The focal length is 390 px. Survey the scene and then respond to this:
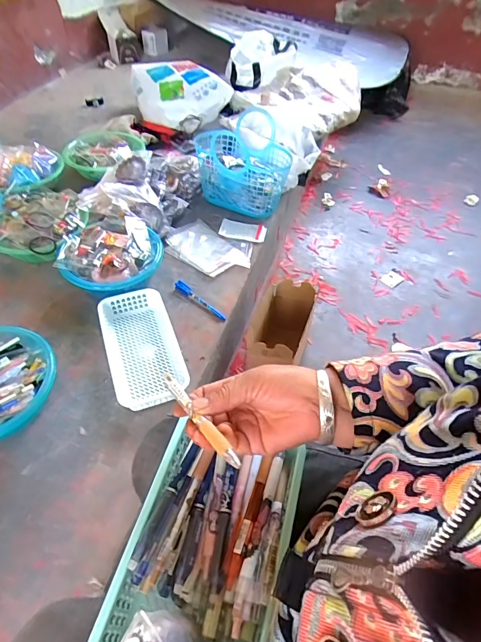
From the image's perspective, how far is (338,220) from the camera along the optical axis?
149.2 cm

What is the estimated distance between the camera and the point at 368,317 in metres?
1.15

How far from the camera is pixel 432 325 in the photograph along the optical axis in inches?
43.95

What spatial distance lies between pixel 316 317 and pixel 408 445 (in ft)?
2.98

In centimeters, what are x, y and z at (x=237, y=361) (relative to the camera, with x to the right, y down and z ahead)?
(-0.9, 10.5, 102.7)

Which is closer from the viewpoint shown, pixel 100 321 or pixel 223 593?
pixel 223 593

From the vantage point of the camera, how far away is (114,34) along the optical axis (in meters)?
2.10

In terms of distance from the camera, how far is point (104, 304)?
834 mm

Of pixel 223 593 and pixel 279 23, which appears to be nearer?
pixel 223 593

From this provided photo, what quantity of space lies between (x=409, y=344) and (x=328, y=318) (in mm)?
230

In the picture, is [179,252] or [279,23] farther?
[279,23]

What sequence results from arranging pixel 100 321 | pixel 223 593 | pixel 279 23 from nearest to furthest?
pixel 223 593
pixel 100 321
pixel 279 23

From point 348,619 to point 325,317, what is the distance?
1003 mm

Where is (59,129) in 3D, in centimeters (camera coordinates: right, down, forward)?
(-70.6, -74.5, 152.8)

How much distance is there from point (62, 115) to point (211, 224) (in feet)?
3.05

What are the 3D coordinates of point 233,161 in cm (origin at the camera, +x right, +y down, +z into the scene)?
(-1.9, -44.5, 109.6)

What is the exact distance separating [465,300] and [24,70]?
1951mm

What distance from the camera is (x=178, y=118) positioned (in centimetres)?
151.6

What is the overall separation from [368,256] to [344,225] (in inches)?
7.46

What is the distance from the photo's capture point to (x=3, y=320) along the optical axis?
2.794 ft

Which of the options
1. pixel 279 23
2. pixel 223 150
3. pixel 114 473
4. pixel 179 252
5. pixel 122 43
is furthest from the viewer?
pixel 279 23

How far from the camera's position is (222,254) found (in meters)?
1.00

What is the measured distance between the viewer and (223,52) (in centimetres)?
220.6
